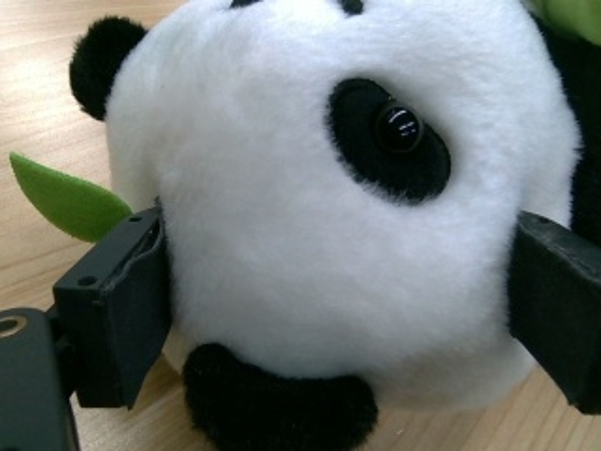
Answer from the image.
### Kindly provide the distance between the surface at (151, 200) and the surface at (564, 173).
A) 0.05 metres
B) 0.10 metres
B

### depth from camera for the surface at (476, 166)
A) 0.09 metres
B) 0.04 metres
A

### I'd like the distance from the camera to the surface at (564, 173).
A) 0.16 metres
B) 0.10 metres
B

